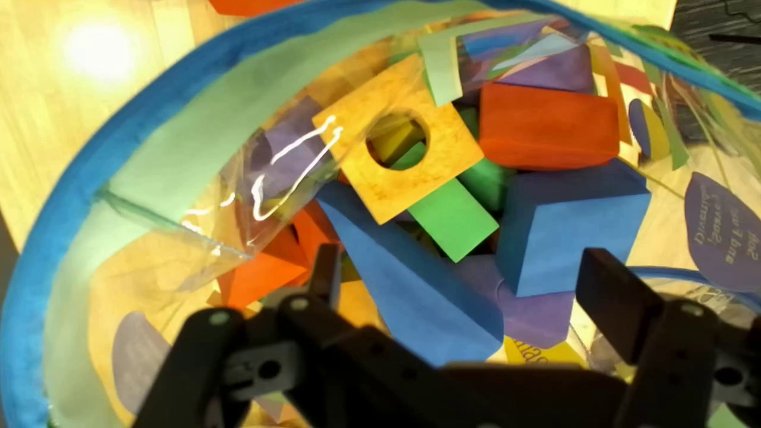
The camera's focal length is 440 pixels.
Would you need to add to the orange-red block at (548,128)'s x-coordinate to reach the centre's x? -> no
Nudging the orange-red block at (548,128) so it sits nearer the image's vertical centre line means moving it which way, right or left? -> left
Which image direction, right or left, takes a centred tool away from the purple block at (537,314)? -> left
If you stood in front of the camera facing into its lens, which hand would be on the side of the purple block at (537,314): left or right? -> left
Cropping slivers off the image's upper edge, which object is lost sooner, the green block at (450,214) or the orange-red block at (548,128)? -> the orange-red block
